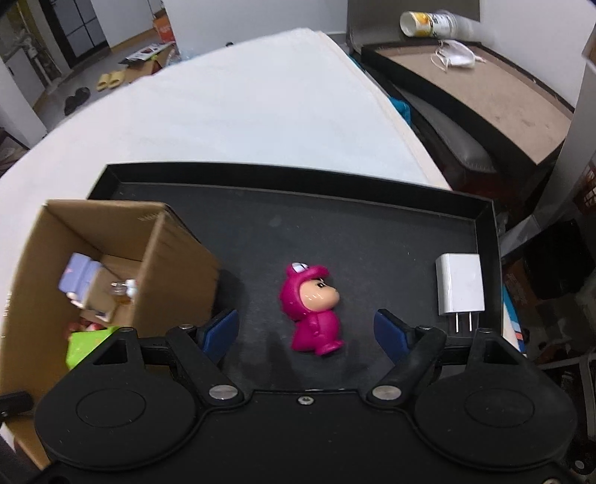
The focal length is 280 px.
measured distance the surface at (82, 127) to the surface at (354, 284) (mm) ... 559
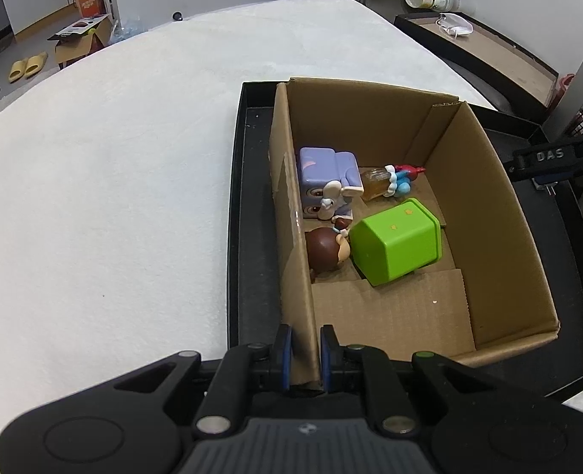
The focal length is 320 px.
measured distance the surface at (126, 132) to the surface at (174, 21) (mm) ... 1282
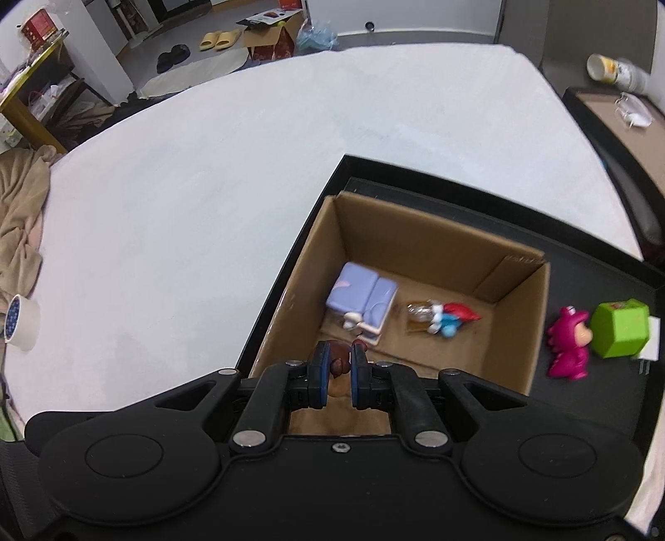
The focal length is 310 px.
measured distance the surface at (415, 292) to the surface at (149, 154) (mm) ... 455
